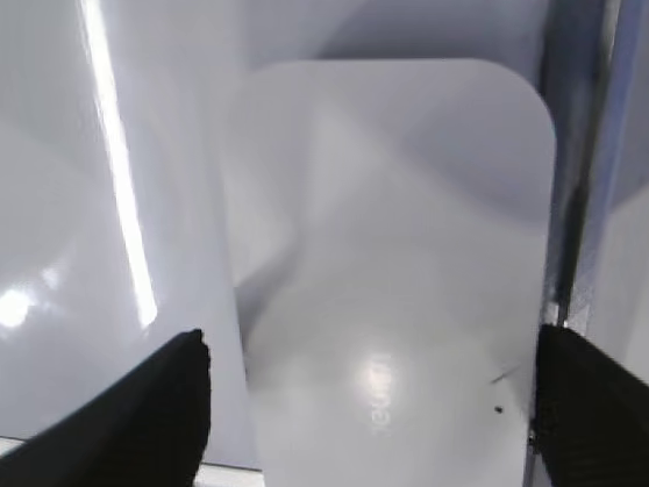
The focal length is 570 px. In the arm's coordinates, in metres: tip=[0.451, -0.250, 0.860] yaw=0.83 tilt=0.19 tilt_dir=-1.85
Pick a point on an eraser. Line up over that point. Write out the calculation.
Eraser: at (396, 258)
Going straight down, the gripper lands at: (369, 367)
Error right in the picture ~ 0.005 m
Error up in the picture ~ 0.028 m
Picture right, in the arm's axes = (cos(yaw), sin(yaw)) = (cos(0.83), sin(0.83)) = (0.675, 0.738)
Picture up, in the arm's axes = (-sin(yaw), cos(yaw)) = (-0.738, 0.675)
Move = error right * picture right + error up * picture up = 0.005 * (0.675, 0.738) + 0.028 * (-0.738, 0.675) = (-0.017, 0.023) m
Target = tip + move = (0.451, -0.250) + (-0.017, 0.023) = (0.434, -0.227) m
Length of the move = sqrt((-0.017)**2 + 0.023**2) = 0.029 m
Already lined up (within 0.02 m)? 0.029 >= 0.02, so no
